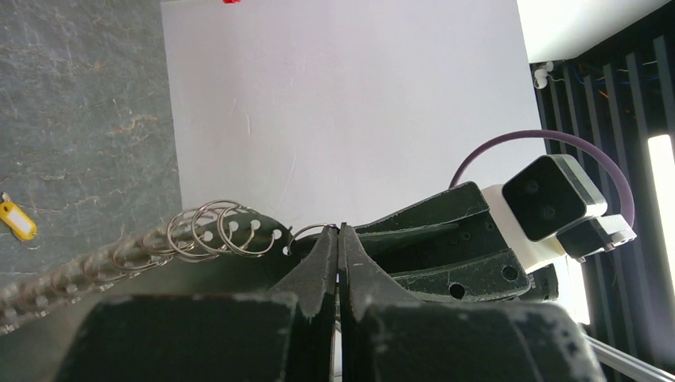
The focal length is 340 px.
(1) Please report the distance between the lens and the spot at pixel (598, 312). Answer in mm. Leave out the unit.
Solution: 2324
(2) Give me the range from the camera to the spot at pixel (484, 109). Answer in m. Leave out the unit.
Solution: 0.902
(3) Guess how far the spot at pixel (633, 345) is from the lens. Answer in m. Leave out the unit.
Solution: 2.096
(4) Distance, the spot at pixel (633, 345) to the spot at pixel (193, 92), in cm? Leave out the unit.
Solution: 276.3
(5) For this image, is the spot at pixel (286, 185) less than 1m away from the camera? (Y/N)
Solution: Y
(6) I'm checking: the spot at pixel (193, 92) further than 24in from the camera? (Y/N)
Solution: Y
